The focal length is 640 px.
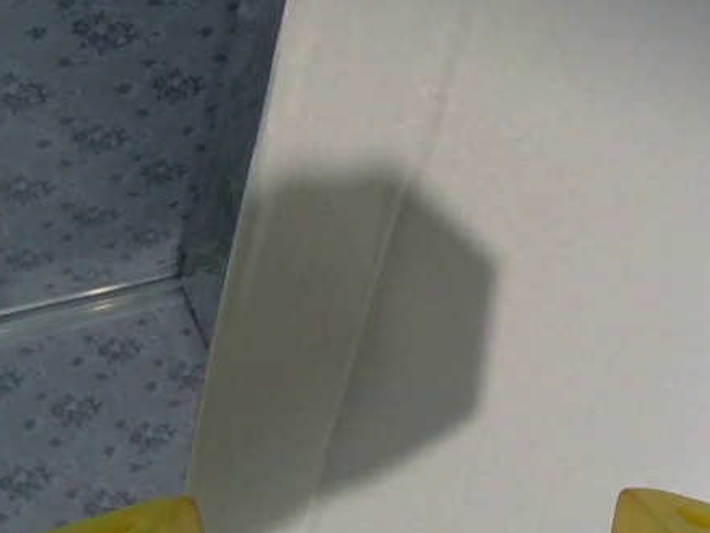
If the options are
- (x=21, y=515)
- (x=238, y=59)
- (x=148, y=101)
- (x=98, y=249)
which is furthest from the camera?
(x=98, y=249)

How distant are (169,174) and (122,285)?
194 millimetres

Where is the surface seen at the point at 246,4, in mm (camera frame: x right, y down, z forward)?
(-86, -209, 518)

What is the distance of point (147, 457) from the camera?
0.719m

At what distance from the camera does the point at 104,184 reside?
658 mm

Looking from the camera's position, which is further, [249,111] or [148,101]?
[148,101]

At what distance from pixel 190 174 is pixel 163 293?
0.199 metres

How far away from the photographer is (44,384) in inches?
28.75

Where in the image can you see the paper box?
(595, 220)

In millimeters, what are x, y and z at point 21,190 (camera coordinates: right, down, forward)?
(-309, -70, 615)

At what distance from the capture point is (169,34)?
54.3 centimetres

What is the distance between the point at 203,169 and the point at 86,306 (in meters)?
0.248

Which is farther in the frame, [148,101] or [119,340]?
[119,340]

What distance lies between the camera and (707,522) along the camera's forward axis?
0.247 ft

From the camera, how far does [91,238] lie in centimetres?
71.6

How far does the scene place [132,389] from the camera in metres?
0.760

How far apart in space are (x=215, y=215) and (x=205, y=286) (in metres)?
0.112

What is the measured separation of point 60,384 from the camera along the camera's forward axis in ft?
2.415
